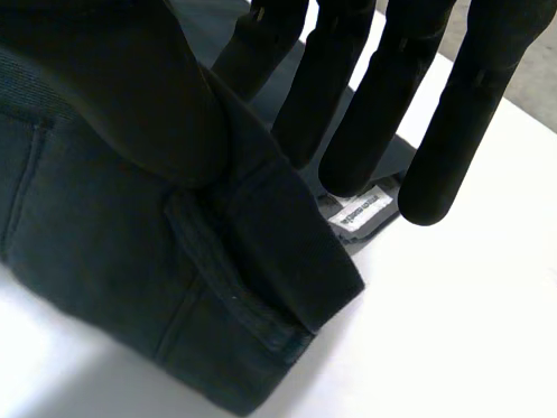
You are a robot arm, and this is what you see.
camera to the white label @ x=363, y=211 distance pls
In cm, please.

29.6 cm or so.

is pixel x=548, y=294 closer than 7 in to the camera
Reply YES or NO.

NO.

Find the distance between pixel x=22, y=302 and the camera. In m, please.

Its depth is about 0.174 m.

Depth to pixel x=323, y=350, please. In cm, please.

The camera is 21.4 cm from pixel x=323, y=350.

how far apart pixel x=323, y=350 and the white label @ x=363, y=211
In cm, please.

Looks like 11.2 cm.

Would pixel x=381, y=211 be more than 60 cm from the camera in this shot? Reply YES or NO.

NO.

